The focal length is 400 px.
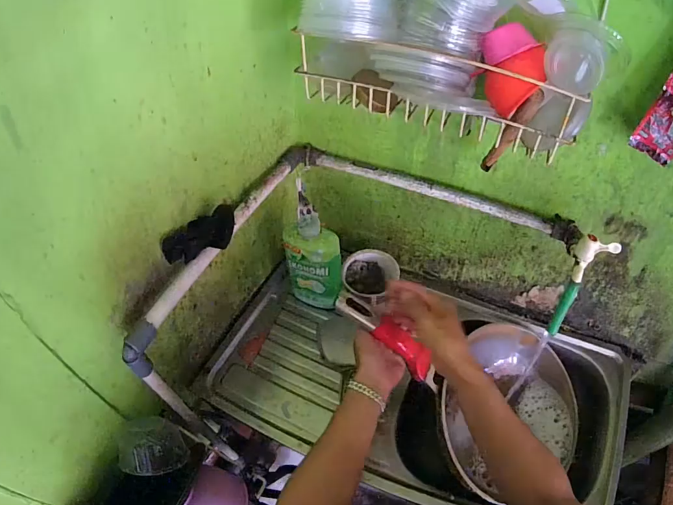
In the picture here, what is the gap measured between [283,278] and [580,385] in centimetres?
62.8

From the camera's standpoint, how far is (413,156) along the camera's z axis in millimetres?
597

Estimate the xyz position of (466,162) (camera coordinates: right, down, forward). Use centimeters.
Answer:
(19.2, -13.3, 56.1)

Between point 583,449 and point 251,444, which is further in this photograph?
point 251,444

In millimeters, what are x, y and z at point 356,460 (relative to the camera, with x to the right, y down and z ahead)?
(21, 234, 404)

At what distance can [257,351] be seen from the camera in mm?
689

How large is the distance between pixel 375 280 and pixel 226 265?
0.282m

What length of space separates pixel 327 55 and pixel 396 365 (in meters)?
0.424

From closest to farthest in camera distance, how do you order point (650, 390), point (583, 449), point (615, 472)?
point (615, 472) → point (583, 449) → point (650, 390)

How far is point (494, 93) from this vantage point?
39.3 cm

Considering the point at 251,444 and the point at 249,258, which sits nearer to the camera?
the point at 249,258

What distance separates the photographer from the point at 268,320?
726 millimetres

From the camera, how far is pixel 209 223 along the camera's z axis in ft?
1.675

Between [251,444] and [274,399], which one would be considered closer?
[274,399]

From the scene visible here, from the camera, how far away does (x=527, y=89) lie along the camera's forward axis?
348mm

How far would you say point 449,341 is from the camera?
44.3 centimetres

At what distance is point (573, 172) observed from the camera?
1.569 feet

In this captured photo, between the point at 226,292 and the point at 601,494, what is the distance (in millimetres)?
747

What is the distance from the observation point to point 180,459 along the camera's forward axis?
0.476 metres

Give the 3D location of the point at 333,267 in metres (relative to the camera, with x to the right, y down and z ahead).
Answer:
(-0.005, 0.025, 0.653)

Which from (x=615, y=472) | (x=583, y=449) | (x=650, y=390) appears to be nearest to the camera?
(x=615, y=472)

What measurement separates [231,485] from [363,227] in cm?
51.7

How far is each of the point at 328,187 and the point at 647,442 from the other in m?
1.044
